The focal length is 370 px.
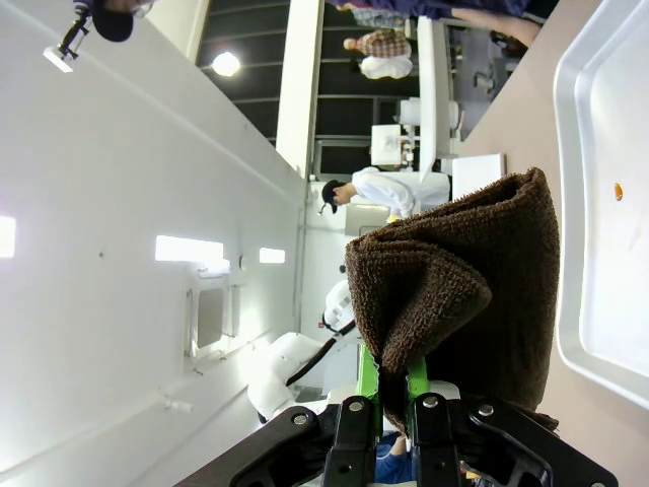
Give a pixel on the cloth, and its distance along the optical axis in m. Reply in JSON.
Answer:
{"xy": [466, 294], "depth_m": 0.106}

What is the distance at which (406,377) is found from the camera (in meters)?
0.112

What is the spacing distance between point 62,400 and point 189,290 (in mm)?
1475

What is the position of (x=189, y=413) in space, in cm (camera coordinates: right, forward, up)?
(-109.8, 280.8, -134.1)

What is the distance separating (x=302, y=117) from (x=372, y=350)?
593.2 cm

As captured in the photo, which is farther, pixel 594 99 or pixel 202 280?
pixel 202 280

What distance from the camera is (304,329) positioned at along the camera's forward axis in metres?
5.934

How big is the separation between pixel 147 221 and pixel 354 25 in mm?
5462

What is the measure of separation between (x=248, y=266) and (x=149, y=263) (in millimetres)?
1764

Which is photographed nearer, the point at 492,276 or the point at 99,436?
the point at 492,276

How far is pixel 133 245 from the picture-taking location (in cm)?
218.9

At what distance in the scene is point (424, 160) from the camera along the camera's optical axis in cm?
202.2

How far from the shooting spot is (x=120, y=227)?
2.056 metres

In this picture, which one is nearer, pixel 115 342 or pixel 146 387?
pixel 115 342

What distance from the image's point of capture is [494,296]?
4.65 inches

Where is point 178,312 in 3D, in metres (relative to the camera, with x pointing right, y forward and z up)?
(-1.092, 2.727, -0.454)

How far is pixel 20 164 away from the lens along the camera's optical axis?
4.163 ft

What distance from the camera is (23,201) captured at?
1.313 meters
